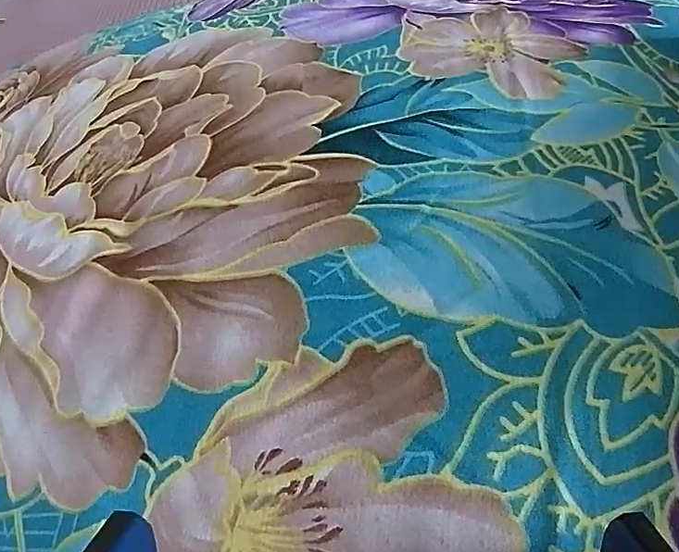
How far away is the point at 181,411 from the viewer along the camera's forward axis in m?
0.163

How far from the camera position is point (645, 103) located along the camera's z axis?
0.661 feet

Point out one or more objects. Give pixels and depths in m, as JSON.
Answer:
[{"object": "floral blanket", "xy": [283, 278], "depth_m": 0.183}]

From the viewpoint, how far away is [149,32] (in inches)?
14.23

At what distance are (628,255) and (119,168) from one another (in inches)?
8.55

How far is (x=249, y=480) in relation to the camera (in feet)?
0.472

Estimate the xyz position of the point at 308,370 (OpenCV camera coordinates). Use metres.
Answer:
(-0.009, 0.027, 0.160)

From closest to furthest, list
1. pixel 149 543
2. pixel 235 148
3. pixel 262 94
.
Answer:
1. pixel 149 543
2. pixel 235 148
3. pixel 262 94

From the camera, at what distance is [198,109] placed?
0.269m

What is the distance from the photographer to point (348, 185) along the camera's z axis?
203 mm

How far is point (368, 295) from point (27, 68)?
412 mm

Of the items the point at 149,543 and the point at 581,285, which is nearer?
the point at 149,543

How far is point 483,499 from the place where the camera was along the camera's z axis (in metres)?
0.125

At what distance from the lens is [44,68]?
393 millimetres

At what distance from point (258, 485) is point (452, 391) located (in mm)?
57

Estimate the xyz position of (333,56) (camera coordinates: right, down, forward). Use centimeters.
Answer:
(-0.4, -11.0, 27.1)

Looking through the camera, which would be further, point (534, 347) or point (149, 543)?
point (534, 347)

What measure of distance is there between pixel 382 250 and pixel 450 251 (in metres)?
0.022
